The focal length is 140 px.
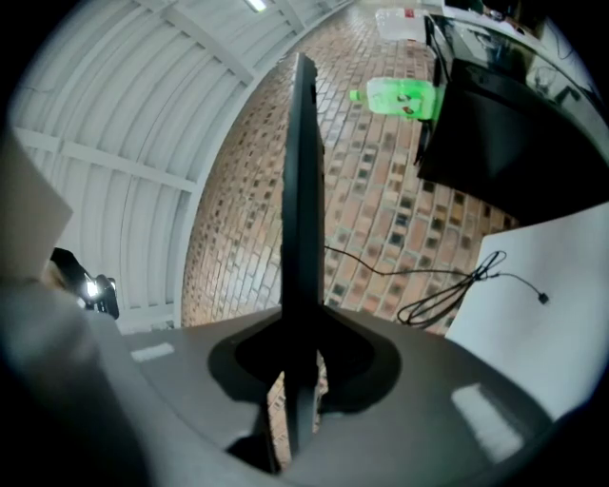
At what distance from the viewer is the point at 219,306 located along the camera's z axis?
815 millimetres

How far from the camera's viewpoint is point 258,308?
66.2 centimetres

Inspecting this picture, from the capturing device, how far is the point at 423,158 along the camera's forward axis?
1.009 ft

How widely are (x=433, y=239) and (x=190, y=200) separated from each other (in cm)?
181.6

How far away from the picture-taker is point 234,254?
77.6 cm

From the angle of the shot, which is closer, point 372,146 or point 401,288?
point 401,288

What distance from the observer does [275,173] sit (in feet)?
2.298

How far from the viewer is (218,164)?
1.012 metres

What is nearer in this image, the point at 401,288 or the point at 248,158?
the point at 401,288

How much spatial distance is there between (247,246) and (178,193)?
130.5 centimetres

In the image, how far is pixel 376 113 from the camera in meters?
0.495

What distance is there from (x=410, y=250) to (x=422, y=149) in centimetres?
31.1

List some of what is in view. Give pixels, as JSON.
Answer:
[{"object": "thin black cable", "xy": [457, 290]}, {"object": "keyboard", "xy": [303, 190]}]

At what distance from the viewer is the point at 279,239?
25.32 inches

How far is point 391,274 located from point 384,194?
28.1 cm

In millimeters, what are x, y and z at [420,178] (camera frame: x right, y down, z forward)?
(403, -216, 408)

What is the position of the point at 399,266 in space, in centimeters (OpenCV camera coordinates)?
(30.9, 9.2, 42.5)

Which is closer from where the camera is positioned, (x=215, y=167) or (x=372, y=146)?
(x=372, y=146)
